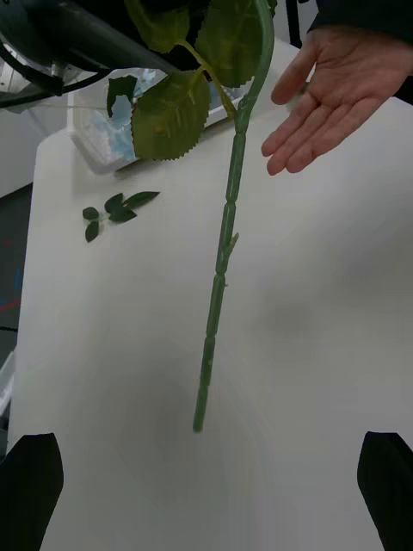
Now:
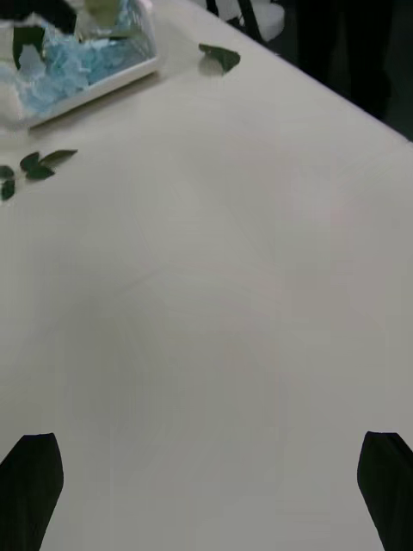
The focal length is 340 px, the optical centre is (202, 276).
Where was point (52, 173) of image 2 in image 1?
[134, 215]
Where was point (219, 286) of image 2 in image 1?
[314, 355]
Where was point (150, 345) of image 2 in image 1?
[230, 420]
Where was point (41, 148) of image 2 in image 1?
[125, 190]
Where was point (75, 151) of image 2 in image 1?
[157, 193]
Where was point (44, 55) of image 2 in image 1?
[134, 102]
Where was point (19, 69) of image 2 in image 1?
[111, 117]
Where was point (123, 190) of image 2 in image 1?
[204, 235]
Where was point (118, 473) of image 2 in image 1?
out of view
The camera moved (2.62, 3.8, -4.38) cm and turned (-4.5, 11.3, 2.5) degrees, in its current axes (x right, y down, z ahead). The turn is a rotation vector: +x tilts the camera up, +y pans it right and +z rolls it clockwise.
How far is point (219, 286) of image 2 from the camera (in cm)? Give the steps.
In image 1: (314, 355)
Lens distortion: small
Corrected for the turn = (314, 355) rotated by (4.5, -11.3, -2.5) degrees = (245, 321)
Shift in y = 321 − 286 = 35 px
Pixels from centre = 321 − 276 = 45 px
Depth = (focal length × move down − pixels from centre × move ahead) ÷ shift = (340 × 3.8 − 45 × (-4.38)) ÷ 35 = (1292 − (-197.1)) ÷ 35 = 1489.1 ÷ 35 = 42.5 cm
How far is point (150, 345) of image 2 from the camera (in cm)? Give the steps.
In image 1: (230, 420)
Lens distortion: small
Corrected for the turn = (230, 420) rotated by (4.5, -11.3, -2.5) degrees = (168, 390)
Shift in y = 390 − 345 = 45 px
Pixels from centre = 390 − 276 = 114 px
Depth = (focal length × move down − pixels from centre × move ahead) ÷ shift = (340 × 3.8 − 114 × (-4.38)) ÷ 45 = (1292 − (-499.32)) ÷ 45 = 1791.32 ÷ 45 = 39.8 cm
